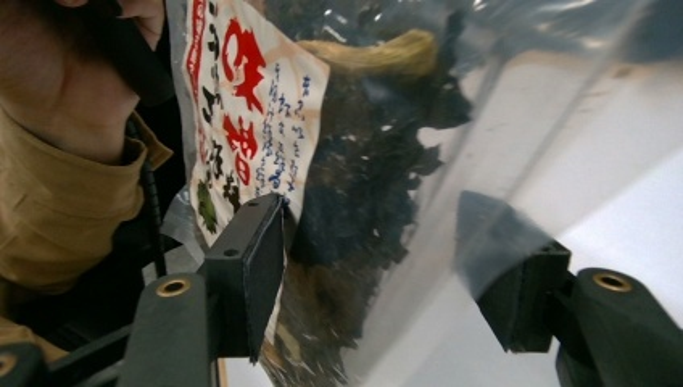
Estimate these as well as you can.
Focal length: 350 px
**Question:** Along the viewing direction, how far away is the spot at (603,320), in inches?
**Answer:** 2.4 in.

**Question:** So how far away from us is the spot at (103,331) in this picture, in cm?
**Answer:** 47.2 cm.

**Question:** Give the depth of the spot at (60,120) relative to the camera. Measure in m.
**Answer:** 0.223 m.

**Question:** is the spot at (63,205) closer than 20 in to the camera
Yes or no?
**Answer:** Yes.

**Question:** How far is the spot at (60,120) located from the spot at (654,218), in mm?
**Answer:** 415 mm.

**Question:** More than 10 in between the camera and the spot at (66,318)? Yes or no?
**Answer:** Yes.

